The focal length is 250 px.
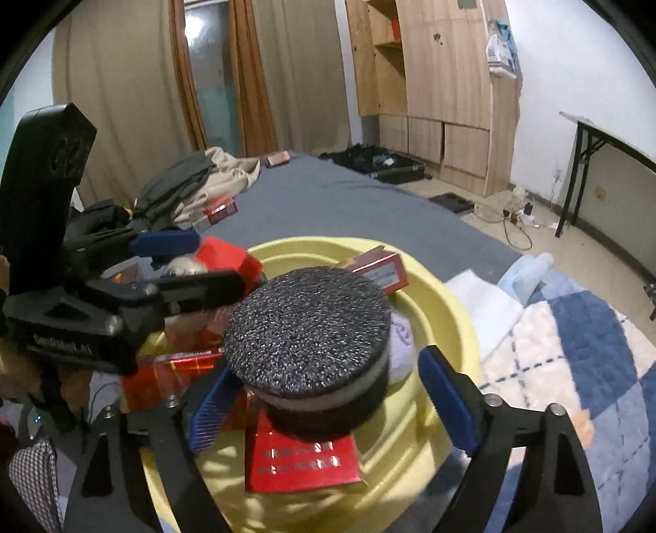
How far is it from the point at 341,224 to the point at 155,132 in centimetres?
184.3

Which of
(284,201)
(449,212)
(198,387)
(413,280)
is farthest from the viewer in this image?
(284,201)

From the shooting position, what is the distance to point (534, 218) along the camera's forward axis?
3.726 ft

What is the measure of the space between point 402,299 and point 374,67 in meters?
2.213

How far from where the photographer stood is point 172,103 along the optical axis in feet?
4.007

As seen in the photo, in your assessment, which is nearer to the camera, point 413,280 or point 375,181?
point 413,280

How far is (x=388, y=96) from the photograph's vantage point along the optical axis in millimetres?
1711

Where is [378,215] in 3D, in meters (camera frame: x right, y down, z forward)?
(0.065, -0.078, 0.321)

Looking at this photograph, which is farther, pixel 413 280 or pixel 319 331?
pixel 413 280

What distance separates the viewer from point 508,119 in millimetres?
1116

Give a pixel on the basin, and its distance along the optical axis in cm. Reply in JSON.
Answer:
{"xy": [451, 312], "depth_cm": 14.6}

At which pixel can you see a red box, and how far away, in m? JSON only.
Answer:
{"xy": [301, 463], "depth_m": 0.084}

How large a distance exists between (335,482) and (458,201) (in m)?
1.473

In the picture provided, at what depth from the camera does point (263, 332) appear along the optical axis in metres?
0.091

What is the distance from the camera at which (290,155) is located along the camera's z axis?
2.033 feet

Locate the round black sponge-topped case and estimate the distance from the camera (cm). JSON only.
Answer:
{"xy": [308, 340], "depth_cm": 8.6}

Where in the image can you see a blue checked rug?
(574,349)

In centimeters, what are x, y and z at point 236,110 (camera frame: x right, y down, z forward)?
(-67.5, -121.5, 148.5)

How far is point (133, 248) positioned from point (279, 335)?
142mm

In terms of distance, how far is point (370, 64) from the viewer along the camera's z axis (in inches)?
59.41

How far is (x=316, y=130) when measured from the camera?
1.808m
